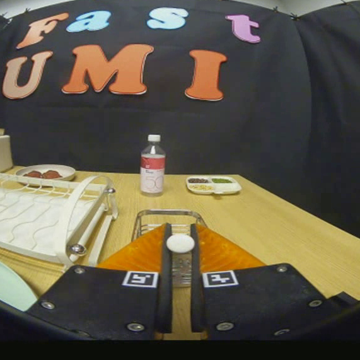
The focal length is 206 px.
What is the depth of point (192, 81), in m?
0.755
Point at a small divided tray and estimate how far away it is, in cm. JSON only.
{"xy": [214, 184], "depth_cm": 62.6}
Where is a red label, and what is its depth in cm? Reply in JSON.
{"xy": [152, 165], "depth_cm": 51.3}
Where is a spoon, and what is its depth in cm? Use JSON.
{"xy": [181, 244], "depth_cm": 10.5}
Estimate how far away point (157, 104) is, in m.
0.755
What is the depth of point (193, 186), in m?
0.602
